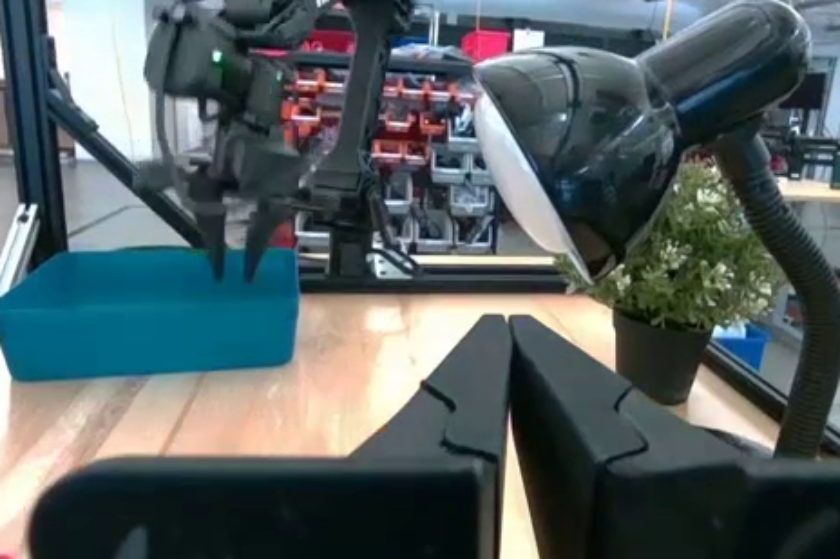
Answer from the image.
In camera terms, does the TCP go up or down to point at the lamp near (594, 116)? up
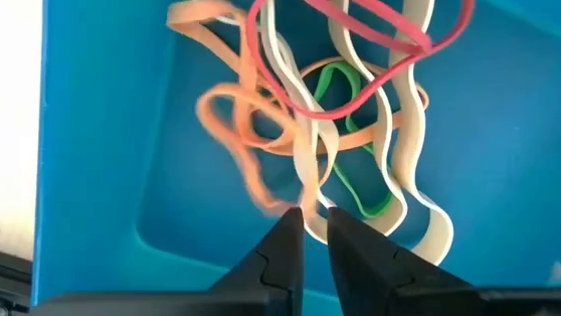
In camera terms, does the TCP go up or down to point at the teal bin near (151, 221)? down
